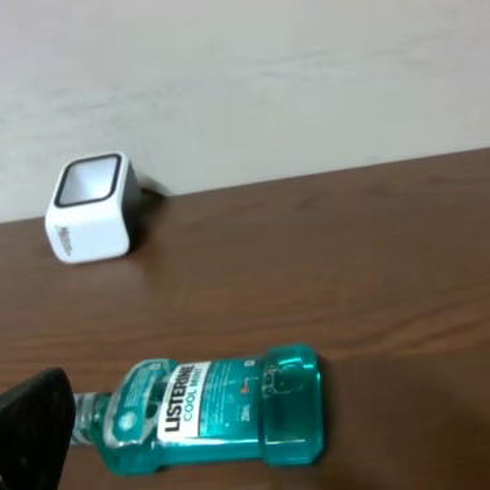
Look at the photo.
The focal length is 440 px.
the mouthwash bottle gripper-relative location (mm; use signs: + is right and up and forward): (-34, -119, 117)
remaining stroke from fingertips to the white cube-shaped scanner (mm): 363
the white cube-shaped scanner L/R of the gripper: left
